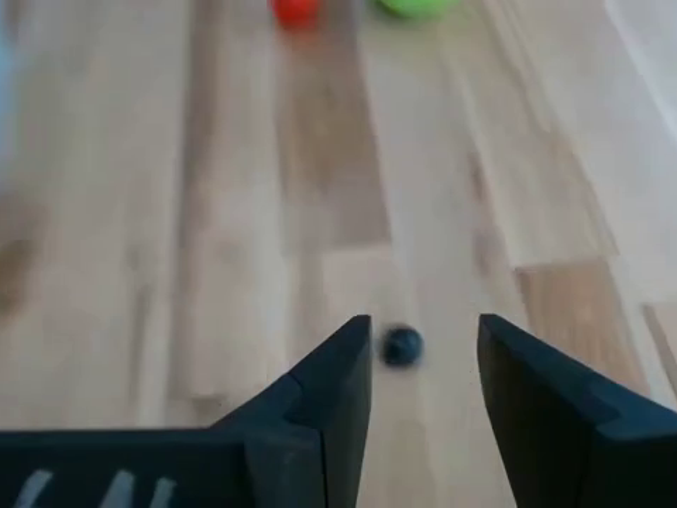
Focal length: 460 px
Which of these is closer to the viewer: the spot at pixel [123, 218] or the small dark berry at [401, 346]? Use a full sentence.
Between the spot at pixel [123, 218] and the small dark berry at [401, 346], the one more in the foreground is the small dark berry at [401, 346].
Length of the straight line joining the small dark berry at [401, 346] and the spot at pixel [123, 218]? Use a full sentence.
Measured in 3D, the distance from the small dark berry at [401, 346] to the spot at pixel [123, 218] is 130 mm.
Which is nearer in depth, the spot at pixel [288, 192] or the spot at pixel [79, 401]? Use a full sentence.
Looking at the spot at pixel [288, 192] and the spot at pixel [79, 401], what sits nearer the lens is the spot at pixel [79, 401].
